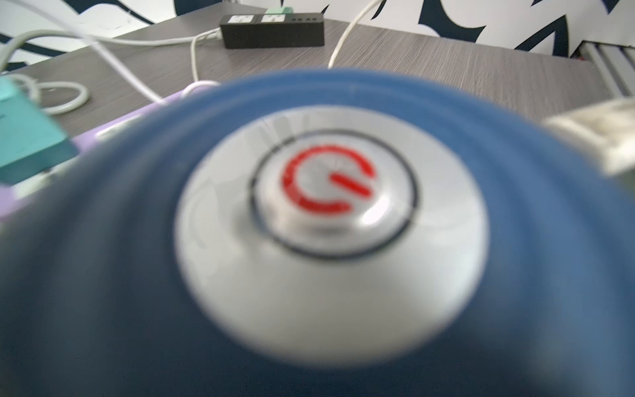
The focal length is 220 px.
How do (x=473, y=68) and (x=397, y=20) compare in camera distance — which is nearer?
(x=473, y=68)

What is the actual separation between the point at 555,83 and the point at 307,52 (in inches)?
13.09

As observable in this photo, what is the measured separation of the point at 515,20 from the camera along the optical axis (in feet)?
1.206

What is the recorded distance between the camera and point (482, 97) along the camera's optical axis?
259mm

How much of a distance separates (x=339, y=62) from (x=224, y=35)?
181mm

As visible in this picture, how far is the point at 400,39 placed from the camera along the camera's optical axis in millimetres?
375

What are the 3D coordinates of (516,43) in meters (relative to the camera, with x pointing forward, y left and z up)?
(0.387, -0.337, 0.242)

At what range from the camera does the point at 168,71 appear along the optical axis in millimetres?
299

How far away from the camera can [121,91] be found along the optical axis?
0.264m

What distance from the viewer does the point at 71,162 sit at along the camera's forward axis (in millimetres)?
150

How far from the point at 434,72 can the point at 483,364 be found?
30.9cm

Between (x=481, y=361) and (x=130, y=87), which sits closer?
(x=481, y=361)

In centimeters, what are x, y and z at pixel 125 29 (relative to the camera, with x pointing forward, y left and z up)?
(42.2, 37.9, 28.8)

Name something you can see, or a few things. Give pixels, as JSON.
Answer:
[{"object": "white cable plug", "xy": [591, 137]}]

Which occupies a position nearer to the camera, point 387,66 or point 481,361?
point 481,361

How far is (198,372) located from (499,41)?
56.8 centimetres

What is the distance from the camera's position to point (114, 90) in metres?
0.266

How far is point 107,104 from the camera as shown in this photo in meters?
0.248
